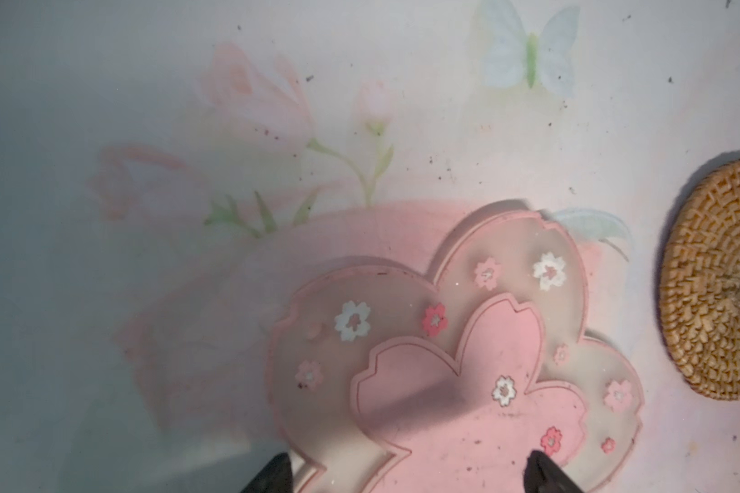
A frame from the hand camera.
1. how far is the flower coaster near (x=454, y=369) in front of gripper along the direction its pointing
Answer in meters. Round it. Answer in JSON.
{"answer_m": 0.02}
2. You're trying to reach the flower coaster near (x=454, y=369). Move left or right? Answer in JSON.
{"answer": "right"}
